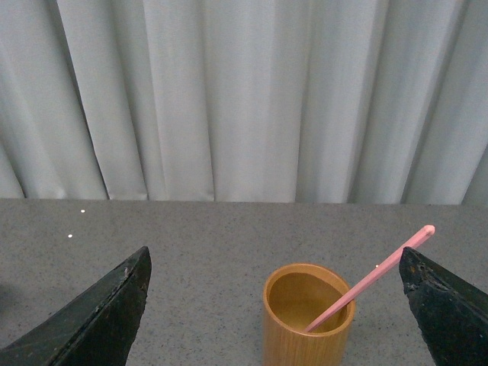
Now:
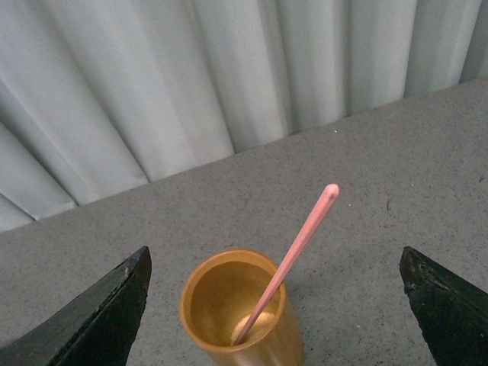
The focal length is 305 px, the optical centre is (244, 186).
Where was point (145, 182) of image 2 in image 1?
[211, 200]
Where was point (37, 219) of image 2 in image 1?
[111, 198]
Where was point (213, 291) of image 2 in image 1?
[281, 295]
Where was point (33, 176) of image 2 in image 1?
[130, 162]
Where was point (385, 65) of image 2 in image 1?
[449, 171]
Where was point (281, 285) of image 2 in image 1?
[352, 302]
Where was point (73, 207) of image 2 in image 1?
[144, 199]
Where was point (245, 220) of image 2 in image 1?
[296, 258]
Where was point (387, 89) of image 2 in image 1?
[445, 192]
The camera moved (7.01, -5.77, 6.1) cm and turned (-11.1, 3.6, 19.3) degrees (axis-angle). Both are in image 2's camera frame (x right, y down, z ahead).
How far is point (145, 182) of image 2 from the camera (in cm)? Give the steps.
Match in image 1: (211, 200)
Lens distortion: small
Corrected for the turn = (211, 200) rotated by (11.1, -3.6, -19.3) degrees = (188, 155)
Disparity in x = 188 - 145 = 43 px
Pixels from centre = 188 - 244 = -56 px
Depth = (focal length * move right - pixels from centre * move ahead) / disparity = (305 * 7.01 - (-56) * 6.1) / 43 = (2138.05 - (-341.6)) / 43 = 2479.65 / 43 = 57.7 cm
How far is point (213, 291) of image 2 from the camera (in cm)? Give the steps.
Match in image 1: (281, 295)
Lens distortion: small
Corrected for the turn = (281, 295) rotated by (11.1, -3.6, -19.3) degrees = (283, 218)
Disparity in y = 218 - 291 = -73 px
Pixels from centre = 218 - 186 = 32 px
Depth = (focal length * move down - pixels from centre * move ahead) / disparity = (305 * (-5.77) - 32 * 6.1) / (-73) = (-1759.85 - 195.2) / (-73) = -1955.05 / (-73) = 26.8 cm
